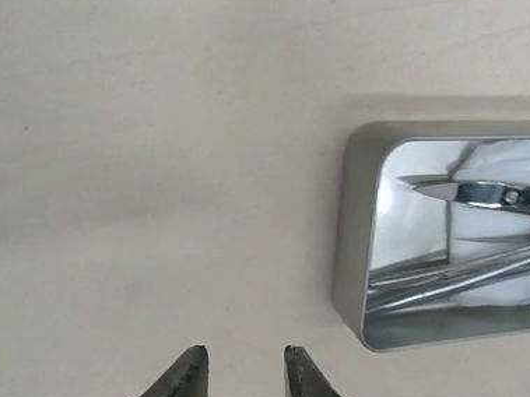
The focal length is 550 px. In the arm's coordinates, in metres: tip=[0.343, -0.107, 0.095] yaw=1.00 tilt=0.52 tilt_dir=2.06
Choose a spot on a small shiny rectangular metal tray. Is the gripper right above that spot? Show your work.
Small shiny rectangular metal tray: pixel (390, 227)
Spot straight below the gripper: (204, 256)
Error right in the image ≈ 0.079 m
Error up in the image ≈ 0.006 m
Image right, in the arm's axes = (cos(yaw), sin(yaw)) = (cos(1.00), sin(1.00)) = (0.540, 0.841)
Image up, in the arm's axes = (-sin(yaw), cos(yaw)) = (-0.841, 0.540)
Move = error right * image right + error up * image up = 0.079 * (0.540, 0.841) + 0.006 * (-0.841, 0.540) = (0.038, 0.070) m
New position = tip + move = (0.343, -0.107) + (0.038, 0.070) = (0.381, -0.037) m
Distance to move = sqrt(0.038^2 + 0.070^2) = 0.080 m
Lined up (within 0.02 m)? 0.080 >= 0.02, so no
